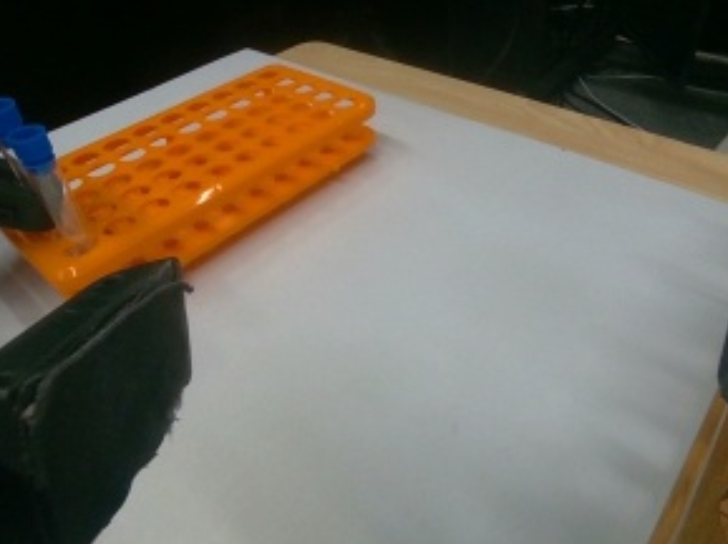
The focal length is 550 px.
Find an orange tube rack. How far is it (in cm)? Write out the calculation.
Position in the image: (180, 180)
Edges: (24, 255), (374, 100)
Size in pixels = √((374 − 24)² + (255 − 100)²) = 383 px
Real size ≈ 24.2 cm
Depth = focal length × real size / size in pixels = 550 × 24.2 / 383 = 34.8 cm
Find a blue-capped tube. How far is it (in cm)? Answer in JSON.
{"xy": [28, 139], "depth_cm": 25.1}
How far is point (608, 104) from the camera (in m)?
1.78
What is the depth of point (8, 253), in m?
0.37
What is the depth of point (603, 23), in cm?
189.9
